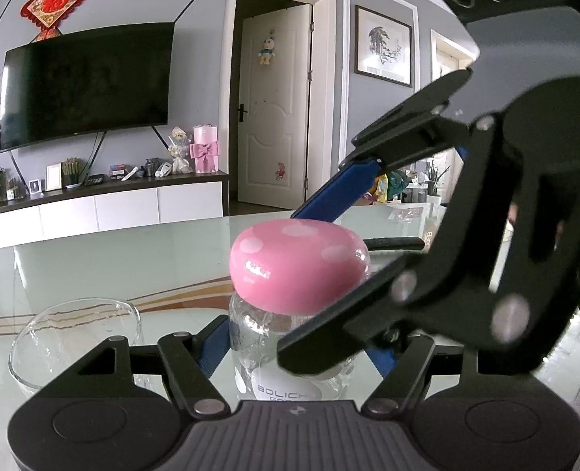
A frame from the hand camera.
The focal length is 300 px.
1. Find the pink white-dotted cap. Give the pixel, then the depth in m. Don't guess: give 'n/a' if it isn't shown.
(300, 268), 0.10 meters
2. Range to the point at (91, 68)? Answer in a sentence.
It's about 1.25 meters away.
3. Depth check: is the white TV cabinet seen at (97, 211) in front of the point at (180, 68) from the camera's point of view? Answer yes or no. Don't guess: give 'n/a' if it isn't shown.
Yes
